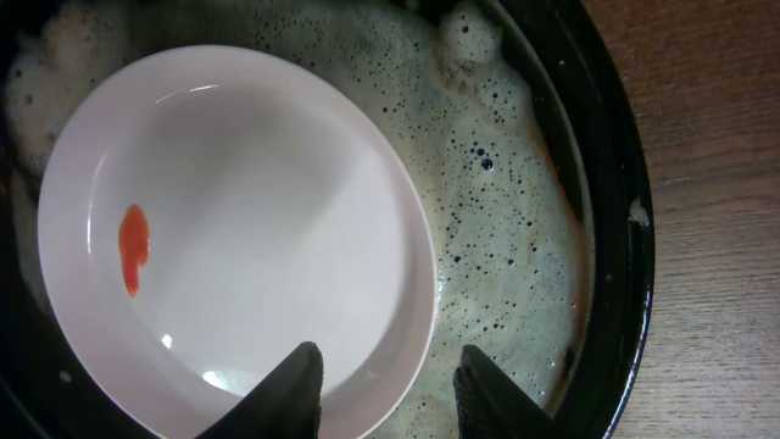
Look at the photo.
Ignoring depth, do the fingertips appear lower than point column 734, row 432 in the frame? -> No.
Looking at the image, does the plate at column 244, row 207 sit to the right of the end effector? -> No.
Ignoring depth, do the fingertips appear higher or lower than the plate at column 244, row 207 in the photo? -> Lower.
